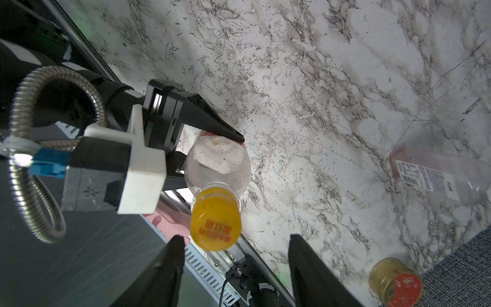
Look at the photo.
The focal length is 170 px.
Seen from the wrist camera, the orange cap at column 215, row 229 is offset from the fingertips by 0.013 metres to the left.
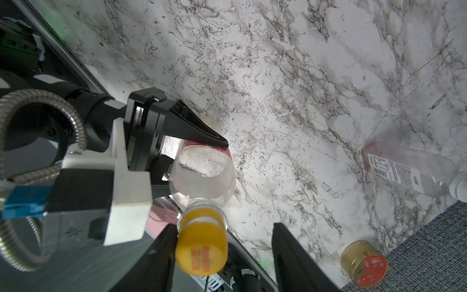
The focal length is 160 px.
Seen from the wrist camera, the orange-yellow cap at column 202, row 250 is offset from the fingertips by 0.014 metres to the left.
